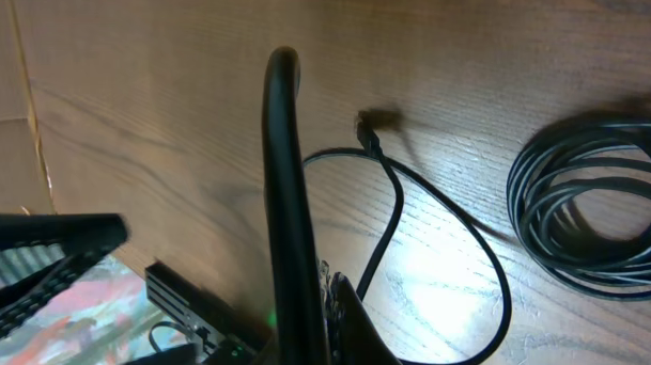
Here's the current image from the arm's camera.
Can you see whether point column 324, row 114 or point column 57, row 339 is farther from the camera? point column 57, row 339
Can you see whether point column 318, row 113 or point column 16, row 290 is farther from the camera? point column 318, row 113
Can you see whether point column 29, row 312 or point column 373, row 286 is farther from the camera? point column 373, row 286
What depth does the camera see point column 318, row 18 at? ~27 centimeters
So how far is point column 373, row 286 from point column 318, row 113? ~16 centimeters
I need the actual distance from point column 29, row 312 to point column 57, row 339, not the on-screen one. ~91 centimeters
